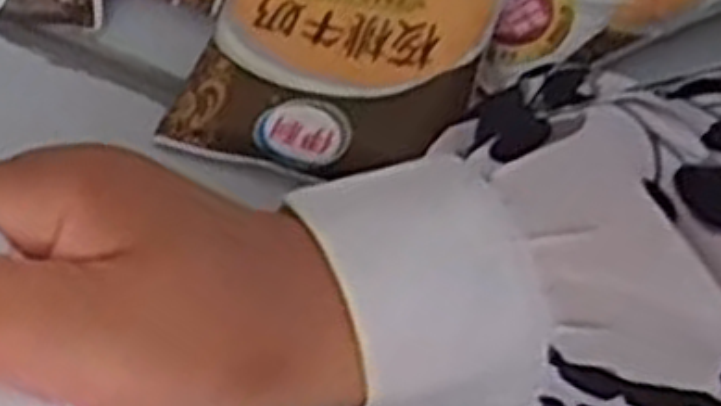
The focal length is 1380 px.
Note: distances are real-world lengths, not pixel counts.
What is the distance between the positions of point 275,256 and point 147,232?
0.035 metres

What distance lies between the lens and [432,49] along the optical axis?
443 millimetres

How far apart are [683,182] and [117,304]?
5.89 inches

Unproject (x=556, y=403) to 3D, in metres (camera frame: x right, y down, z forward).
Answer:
(0.050, 0.051, 0.361)

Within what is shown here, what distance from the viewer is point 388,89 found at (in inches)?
17.62

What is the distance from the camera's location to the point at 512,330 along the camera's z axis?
0.346 metres

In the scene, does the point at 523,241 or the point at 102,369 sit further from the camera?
the point at 523,241

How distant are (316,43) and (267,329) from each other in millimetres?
161

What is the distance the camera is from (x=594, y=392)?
355 millimetres

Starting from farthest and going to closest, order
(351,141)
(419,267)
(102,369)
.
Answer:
(351,141) > (419,267) > (102,369)

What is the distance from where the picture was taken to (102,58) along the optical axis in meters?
0.482

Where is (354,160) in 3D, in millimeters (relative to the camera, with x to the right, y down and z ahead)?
(-2, -14, 448)

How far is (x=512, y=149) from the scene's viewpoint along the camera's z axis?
1.185 ft

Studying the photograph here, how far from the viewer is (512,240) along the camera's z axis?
0.344 metres

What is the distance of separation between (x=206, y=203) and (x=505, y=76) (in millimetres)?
159

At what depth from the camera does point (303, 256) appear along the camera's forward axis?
33.6cm

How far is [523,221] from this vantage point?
347 mm

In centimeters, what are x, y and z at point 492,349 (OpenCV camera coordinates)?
(3.2, 3.6, 34.6)

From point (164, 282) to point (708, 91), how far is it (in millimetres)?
165

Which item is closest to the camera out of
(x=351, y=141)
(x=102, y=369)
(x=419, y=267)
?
(x=102, y=369)

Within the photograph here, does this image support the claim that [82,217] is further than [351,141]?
No

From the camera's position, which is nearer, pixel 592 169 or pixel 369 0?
pixel 592 169

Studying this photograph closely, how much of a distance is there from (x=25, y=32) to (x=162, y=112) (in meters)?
0.060
